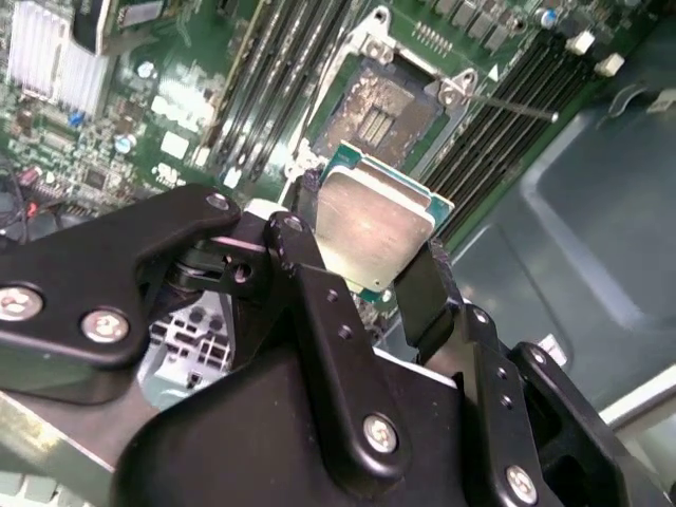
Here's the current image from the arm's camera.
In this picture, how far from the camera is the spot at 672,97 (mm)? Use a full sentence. Along the camera's viewing axis, the spot at 672,97 is 180 millimetres out.
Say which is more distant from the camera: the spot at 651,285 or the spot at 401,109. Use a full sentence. Of the spot at 651,285 and the spot at 401,109, the more distant from the viewpoint is the spot at 401,109.
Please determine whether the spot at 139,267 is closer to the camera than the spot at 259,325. Yes.
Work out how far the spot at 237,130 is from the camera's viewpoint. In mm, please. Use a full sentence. The image puts the spot at 237,130 at a depth of 234 millimetres.
